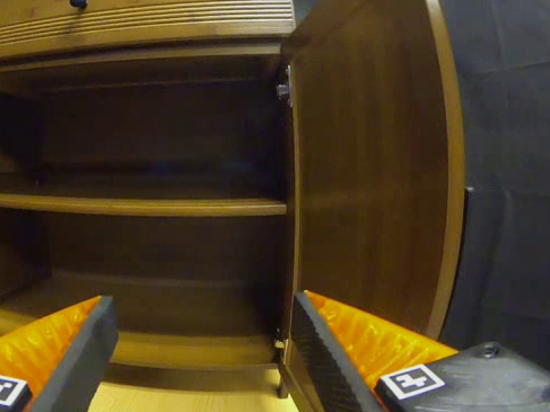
How far off is the spot at column 502, row 126 from whoever took this picture? -> The depth is 88.9 centimetres.
Which is farther away in this picture, the spot at column 140, row 75 or the spot at column 271, row 20? -> the spot at column 140, row 75
The spot at column 242, row 151: less than 200 centimetres from camera? -> Yes.
What's the camera depth reading for the spot at column 242, row 395? -> 53.4 centimetres from the camera.
Is the spot at column 86, row 256 in excess of 30 centimetres from the lens? -> Yes.
What's the distance to the spot at column 393, row 280 from the camera position? -> The spot at column 393, row 280 sits about 22.5 centimetres away.
